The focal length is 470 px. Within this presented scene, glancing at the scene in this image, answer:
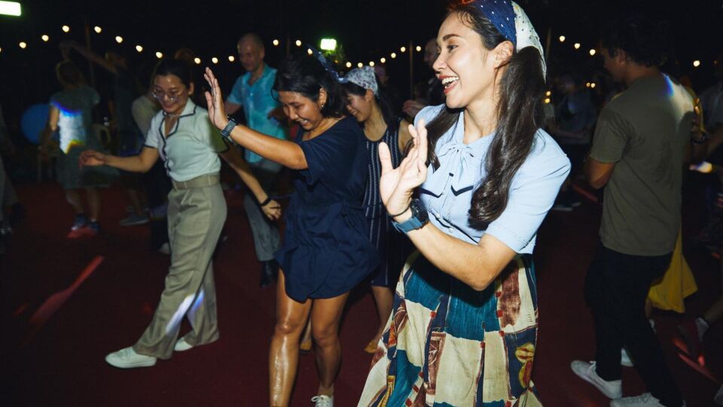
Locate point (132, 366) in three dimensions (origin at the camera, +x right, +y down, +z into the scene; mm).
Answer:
(-1384, 987, 2848)

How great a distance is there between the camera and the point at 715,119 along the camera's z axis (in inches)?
147

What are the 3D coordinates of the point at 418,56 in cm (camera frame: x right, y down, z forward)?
(215, -557, 1780)

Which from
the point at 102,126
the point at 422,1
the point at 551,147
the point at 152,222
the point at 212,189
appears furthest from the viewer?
the point at 422,1

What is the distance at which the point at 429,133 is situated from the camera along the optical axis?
1.63 m

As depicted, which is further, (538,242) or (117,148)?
(117,148)

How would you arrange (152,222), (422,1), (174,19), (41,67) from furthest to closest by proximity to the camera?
1. (422,1)
2. (174,19)
3. (41,67)
4. (152,222)

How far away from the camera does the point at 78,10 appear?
10516mm

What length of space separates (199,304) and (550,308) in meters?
2.64

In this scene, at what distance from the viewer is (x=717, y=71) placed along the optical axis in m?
4.25

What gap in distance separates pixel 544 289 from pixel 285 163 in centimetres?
293

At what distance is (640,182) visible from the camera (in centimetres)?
229

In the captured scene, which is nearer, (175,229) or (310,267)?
(310,267)

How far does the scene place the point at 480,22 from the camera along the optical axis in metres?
1.32

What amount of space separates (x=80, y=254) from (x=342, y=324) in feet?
9.95

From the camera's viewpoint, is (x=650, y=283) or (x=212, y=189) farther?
(x=212, y=189)

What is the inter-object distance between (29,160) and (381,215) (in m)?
8.03

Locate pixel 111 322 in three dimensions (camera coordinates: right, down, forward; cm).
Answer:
(-181, 87, 341)

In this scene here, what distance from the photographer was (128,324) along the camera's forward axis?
3393 millimetres

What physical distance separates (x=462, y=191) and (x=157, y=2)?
13.0m

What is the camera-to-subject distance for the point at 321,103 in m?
2.24

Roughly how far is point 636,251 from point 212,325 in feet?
8.40

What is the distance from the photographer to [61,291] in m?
3.92
